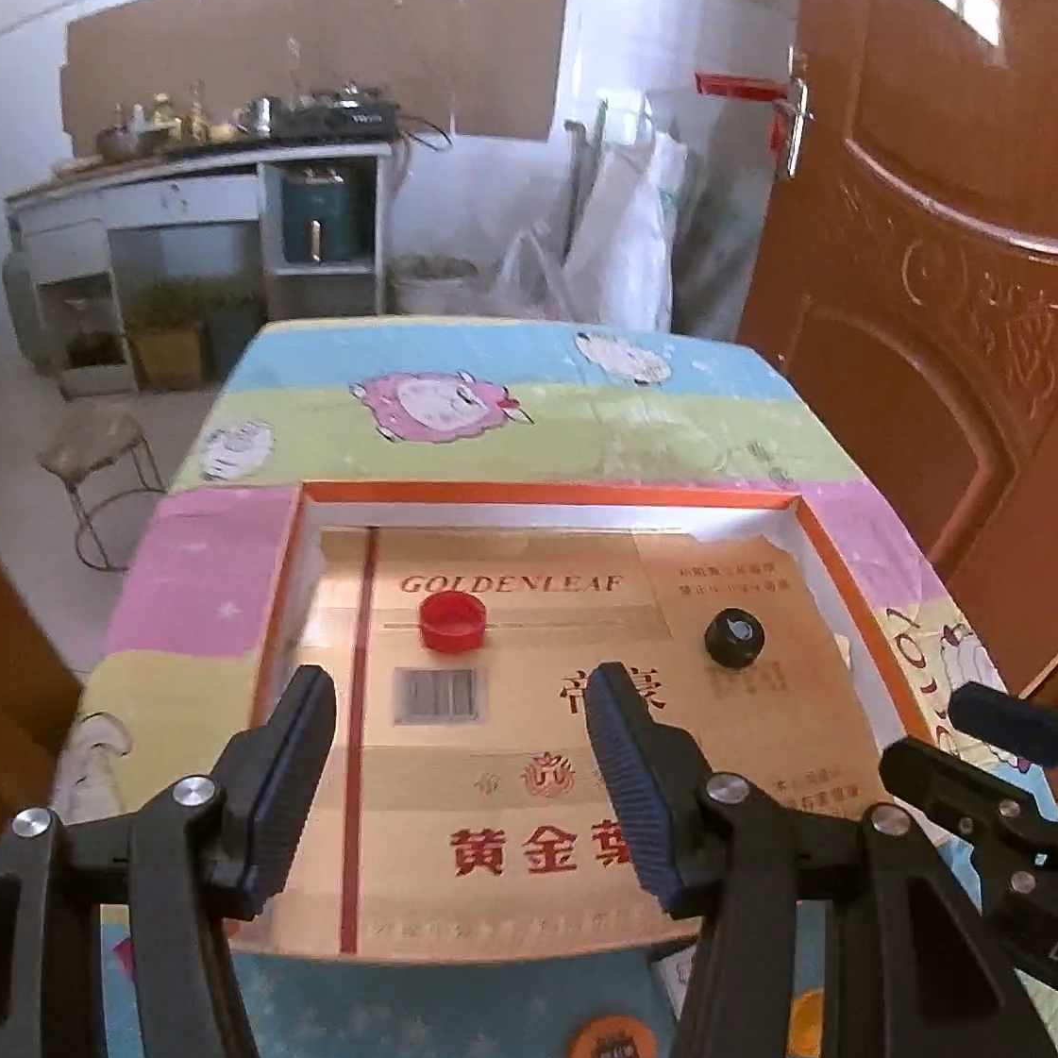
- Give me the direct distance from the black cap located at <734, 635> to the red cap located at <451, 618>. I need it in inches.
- Roughly 5.4 in.
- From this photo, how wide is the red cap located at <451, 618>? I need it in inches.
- Roughly 1.2 in.
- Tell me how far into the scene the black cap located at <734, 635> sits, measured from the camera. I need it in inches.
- Roughly 10.0 in.
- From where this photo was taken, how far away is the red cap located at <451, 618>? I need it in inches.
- Roughly 10.4 in.
